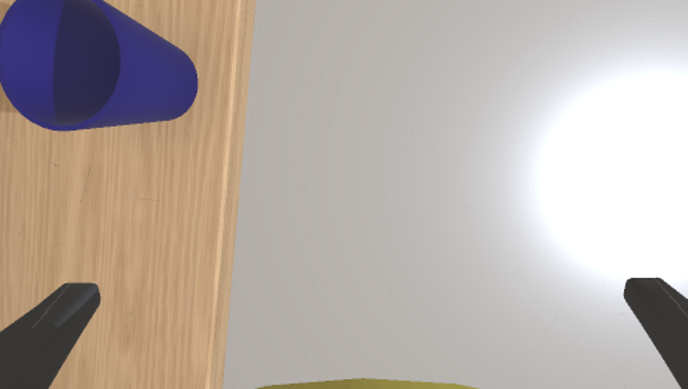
| depth diff the spot at (495, 335) - the cup near (82, 63) | 82cm |
| range the cup near (82, 63) to the spot at (412, 36) | 89cm |
| depth to the spot at (412, 36) | 121cm |
| depth diff the spot at (367, 361) - the spot at (11, 60) | 92cm |
| the spot at (456, 35) depth from viewpoint | 119cm |
| the spot at (330, 292) distance from viewpoint | 127cm |
| the spot at (288, 366) observed depth | 130cm |
